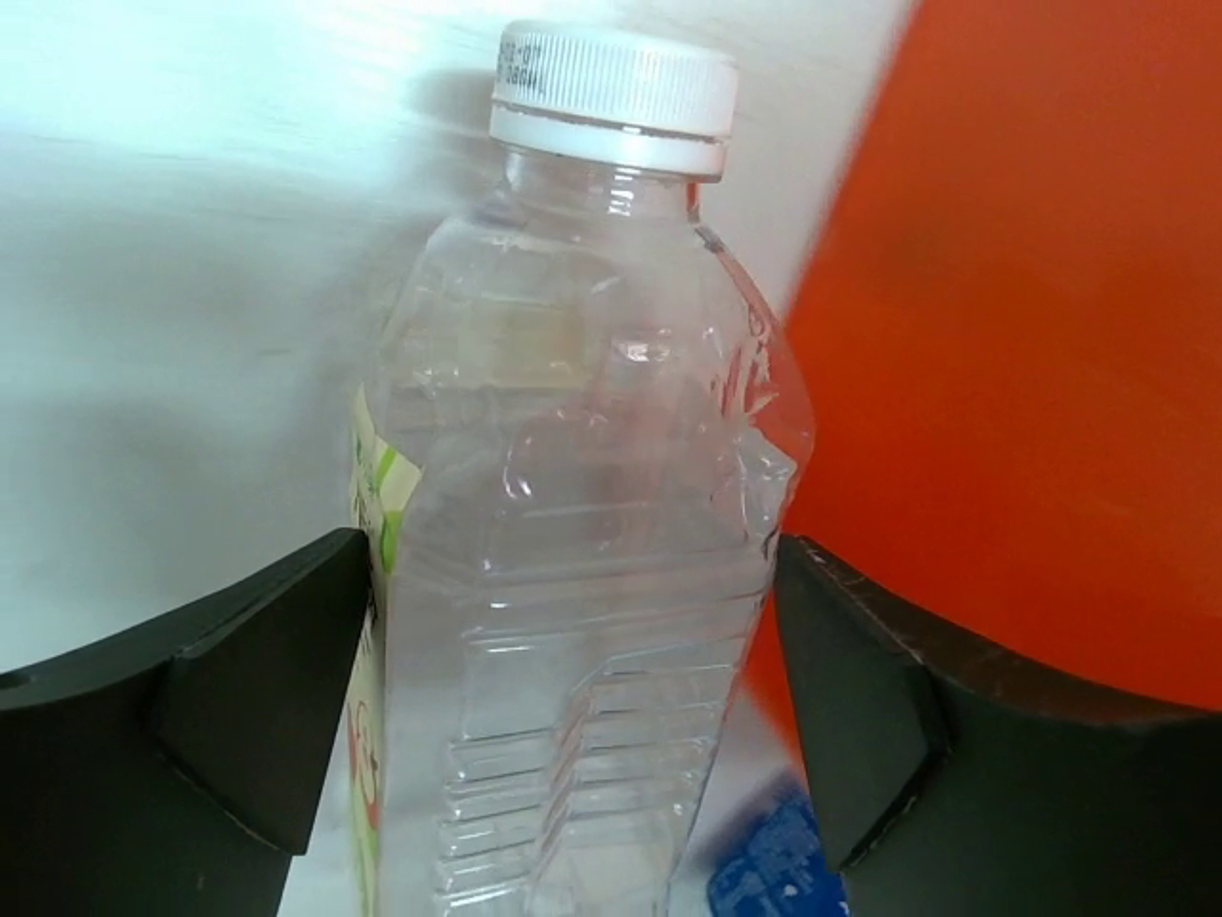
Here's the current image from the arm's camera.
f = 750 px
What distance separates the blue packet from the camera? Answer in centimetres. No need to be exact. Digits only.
32
